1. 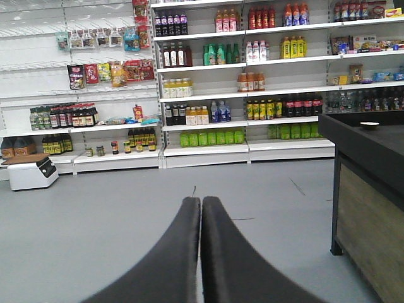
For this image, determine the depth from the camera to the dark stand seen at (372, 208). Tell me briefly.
That's 1.25m.
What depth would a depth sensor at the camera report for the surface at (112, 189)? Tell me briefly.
The camera is 2.82m from the surface at (112, 189).
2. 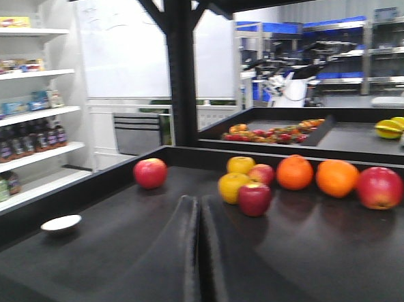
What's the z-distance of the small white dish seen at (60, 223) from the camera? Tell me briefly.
Around 0.77m.
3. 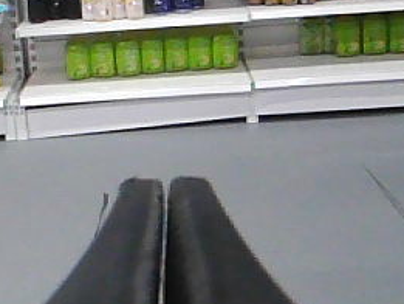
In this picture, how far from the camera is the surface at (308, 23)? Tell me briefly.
Approximately 3.19m.
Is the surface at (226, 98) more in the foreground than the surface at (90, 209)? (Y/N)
N
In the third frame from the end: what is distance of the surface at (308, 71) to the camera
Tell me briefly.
Maybe 3.38m.
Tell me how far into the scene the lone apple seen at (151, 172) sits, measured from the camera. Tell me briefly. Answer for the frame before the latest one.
The camera is 0.98m from the lone apple seen at (151, 172).
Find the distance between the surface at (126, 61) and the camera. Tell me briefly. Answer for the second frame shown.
About 2.19m.
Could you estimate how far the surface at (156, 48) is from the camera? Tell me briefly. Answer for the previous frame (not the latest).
Looks like 2.05m.
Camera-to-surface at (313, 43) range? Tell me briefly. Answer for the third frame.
Its depth is about 3.23m.
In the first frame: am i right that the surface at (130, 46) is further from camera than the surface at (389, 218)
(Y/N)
Y
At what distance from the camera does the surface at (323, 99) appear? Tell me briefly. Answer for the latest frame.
About 2.99m from the camera.
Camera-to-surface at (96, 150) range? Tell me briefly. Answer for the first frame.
Looks like 3.56m.
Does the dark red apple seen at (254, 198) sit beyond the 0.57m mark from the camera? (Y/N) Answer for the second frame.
Y
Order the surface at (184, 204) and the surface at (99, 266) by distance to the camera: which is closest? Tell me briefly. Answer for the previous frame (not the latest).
It's the surface at (184, 204).
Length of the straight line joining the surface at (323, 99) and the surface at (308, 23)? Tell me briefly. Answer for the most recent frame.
I get 0.39m.
